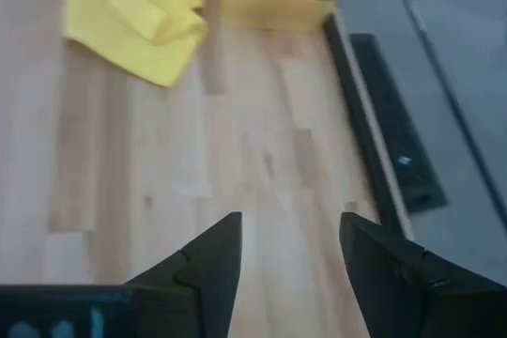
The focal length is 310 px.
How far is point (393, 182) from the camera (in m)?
0.434
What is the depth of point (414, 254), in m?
0.072
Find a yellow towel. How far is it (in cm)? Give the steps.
Pixel: (145, 33)
Endpoints: (82, 43), (200, 43)
Size in pixels = 200 − 82 = 118 px
Physical size ≈ 15.9 cm
Depth = focal length × physical size / size in pixels = 310 × 15.9 / 118 = 41.8 cm
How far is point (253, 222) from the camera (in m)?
0.378
